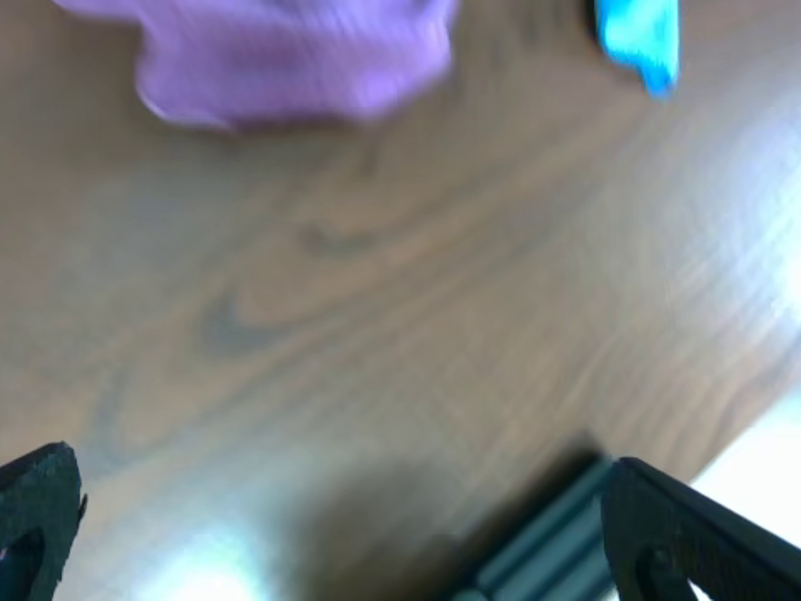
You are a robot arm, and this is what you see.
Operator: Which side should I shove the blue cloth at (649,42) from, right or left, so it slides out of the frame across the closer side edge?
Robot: Left.
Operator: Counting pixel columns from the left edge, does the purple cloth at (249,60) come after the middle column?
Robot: No.
